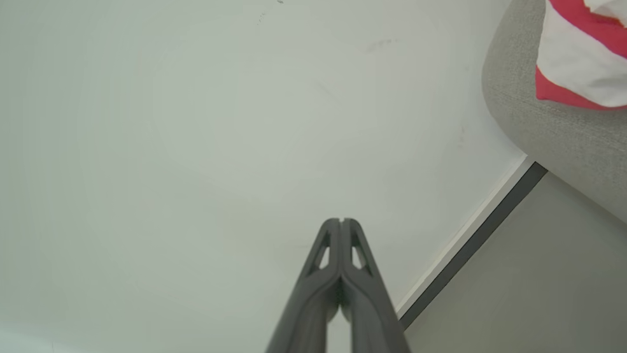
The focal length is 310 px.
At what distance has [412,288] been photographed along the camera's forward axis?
742 millimetres

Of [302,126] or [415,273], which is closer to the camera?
[302,126]

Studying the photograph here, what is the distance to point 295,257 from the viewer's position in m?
0.70

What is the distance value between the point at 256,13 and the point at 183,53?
0.14m

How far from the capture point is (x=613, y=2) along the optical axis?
0.17 m

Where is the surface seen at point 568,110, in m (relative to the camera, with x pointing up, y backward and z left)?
(0.056, -0.238, -0.209)

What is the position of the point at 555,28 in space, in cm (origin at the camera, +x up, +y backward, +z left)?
(10.8, -21.4, -17.4)

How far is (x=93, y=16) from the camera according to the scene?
1.690 ft

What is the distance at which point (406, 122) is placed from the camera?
570mm

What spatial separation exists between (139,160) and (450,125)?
0.59 m

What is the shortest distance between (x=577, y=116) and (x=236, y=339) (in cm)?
87.8

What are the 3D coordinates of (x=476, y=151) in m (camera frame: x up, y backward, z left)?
(0.051, -0.590, -0.319)

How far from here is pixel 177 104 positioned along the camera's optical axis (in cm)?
57.1

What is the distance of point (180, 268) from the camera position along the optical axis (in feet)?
2.37

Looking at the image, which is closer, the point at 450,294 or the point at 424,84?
the point at 424,84

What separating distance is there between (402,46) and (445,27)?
7.4 cm

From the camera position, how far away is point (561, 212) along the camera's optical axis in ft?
1.76

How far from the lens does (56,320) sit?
804mm

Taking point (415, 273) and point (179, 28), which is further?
point (415, 273)

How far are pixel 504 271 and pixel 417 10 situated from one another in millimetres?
525

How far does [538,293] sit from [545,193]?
0.21 metres
